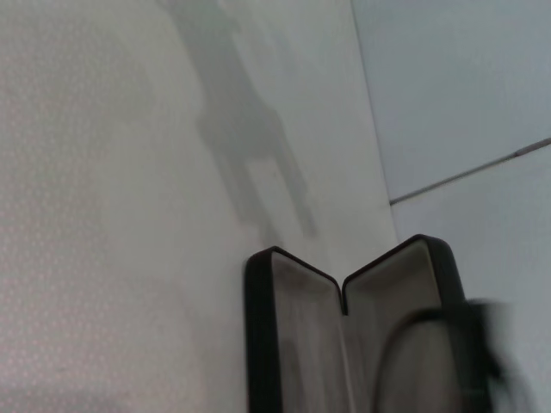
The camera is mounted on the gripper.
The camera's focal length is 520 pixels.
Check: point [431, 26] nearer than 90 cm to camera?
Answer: Yes.
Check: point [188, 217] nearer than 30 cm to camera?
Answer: Yes.
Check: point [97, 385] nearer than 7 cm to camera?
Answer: No.
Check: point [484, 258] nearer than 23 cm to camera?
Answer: No.
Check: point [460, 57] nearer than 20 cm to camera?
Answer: No.
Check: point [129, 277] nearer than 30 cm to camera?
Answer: Yes.
